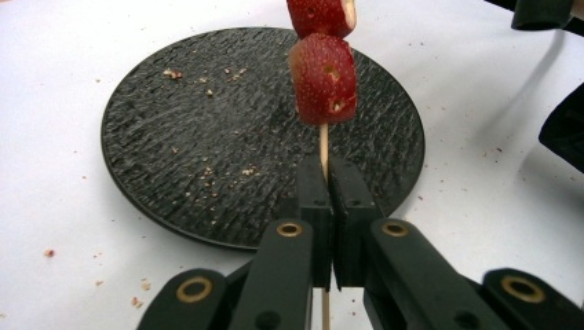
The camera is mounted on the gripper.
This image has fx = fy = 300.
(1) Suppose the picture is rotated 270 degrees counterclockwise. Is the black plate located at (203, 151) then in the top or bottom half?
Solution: top
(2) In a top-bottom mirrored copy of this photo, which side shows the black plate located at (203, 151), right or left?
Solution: left
